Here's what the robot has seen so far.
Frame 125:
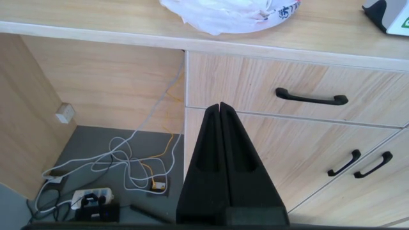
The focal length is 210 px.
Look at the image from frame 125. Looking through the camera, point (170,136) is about 1.27 m away.
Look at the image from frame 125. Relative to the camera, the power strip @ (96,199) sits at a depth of 0.99 m.
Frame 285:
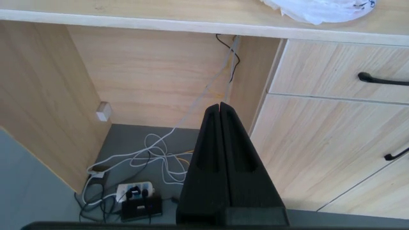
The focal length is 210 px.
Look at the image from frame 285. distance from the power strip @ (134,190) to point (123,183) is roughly 0.09 m
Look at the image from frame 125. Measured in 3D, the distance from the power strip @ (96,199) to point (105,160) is 0.22 m.
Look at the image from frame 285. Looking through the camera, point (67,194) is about 1.05 m away.
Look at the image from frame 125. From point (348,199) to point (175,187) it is 0.75 m.
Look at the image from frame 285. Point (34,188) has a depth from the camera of 1.06 m.
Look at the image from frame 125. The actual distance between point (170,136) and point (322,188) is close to 0.85 m.
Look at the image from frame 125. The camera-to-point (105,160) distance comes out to 1.14 m.
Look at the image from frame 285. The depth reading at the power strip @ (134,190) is 1.03 m.
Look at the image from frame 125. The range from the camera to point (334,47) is 0.31 m.
